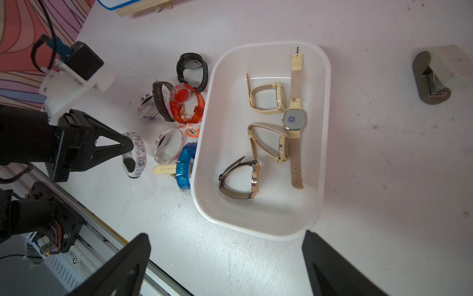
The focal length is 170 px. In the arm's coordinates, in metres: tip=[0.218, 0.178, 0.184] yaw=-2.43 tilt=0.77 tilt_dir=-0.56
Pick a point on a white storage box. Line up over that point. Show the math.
White storage box: at (225, 123)
Spot straight below the gripper: (259, 214)
Offset right in the image ≈ -0.057 m
Offset up in the image ≈ 0.144 m
Image right, in the arm's axes = (cos(yaw), sin(yaw)) = (cos(-2.43), sin(-2.43)) = (-0.757, -0.653)
Image up, in the arm's axes = (-sin(yaw), cos(yaw)) = (0.653, -0.757)
Move = offset right * image right + offset up * image up = -0.057 * (-0.757, -0.653) + 0.144 * (0.653, -0.757) = (0.137, -0.072) m
New position = tip + move = (0.218, 0.178) + (0.137, -0.072) = (0.355, 0.106) m
Distance to move = sqrt(0.137^2 + (-0.072)^2) = 0.155 m
Lined up already (within 0.02 m)? 0.155 >= 0.02, so no
